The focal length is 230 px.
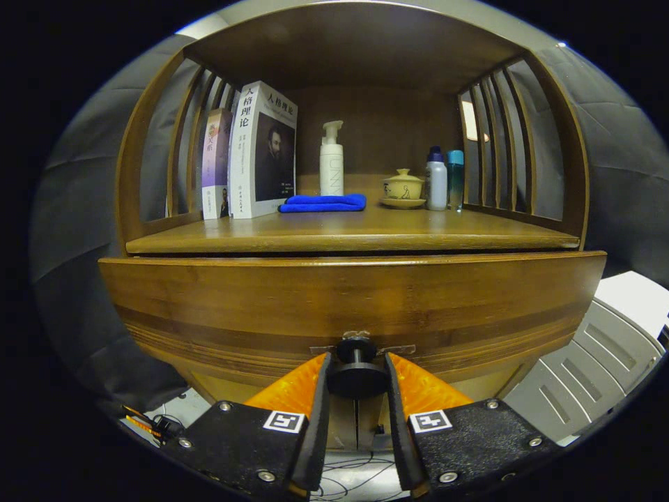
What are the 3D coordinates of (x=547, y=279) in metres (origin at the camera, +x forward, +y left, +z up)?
(0.138, -0.192, -0.027)

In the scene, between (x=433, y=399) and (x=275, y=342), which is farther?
(x=275, y=342)

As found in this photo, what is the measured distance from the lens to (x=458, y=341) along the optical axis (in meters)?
0.16

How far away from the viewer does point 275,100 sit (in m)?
0.37

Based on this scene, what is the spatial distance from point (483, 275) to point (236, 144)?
412 millimetres

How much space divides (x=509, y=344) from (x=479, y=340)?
4.8cm

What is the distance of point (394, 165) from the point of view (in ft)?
1.89

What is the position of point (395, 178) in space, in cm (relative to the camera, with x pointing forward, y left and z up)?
(45.2, -12.6, 17.7)

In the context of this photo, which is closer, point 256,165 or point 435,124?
point 256,165

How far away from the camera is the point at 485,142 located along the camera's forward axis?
1.127 feet

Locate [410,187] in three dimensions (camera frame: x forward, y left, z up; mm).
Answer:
(445, -156, 154)

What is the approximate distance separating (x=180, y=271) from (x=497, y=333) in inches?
11.29

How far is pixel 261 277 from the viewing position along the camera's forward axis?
15.5cm

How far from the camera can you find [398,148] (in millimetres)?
560

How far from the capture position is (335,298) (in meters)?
0.15

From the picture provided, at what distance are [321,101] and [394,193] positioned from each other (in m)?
0.39

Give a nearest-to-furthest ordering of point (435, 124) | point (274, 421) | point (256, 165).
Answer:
point (274, 421) < point (256, 165) < point (435, 124)

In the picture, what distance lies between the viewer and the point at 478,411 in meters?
0.06

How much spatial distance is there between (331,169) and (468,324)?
448 mm

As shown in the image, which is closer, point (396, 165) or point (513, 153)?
point (513, 153)

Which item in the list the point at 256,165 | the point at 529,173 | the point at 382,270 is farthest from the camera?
the point at 256,165

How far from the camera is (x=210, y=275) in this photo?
0.521ft

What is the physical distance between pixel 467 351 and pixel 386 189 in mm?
406
